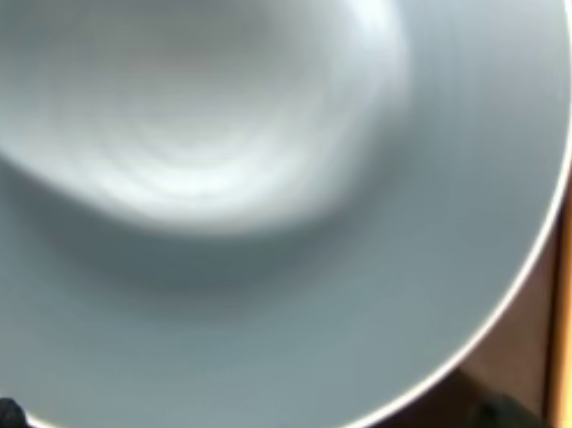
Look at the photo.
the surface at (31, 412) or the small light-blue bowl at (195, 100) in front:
the surface at (31, 412)
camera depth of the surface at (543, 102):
13.4 cm
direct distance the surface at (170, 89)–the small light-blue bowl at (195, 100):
0.6 cm
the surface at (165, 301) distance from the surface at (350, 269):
3.9 cm
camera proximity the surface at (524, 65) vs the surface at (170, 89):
the surface at (524, 65)
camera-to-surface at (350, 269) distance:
15.8 cm
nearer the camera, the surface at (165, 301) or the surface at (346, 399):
the surface at (346, 399)
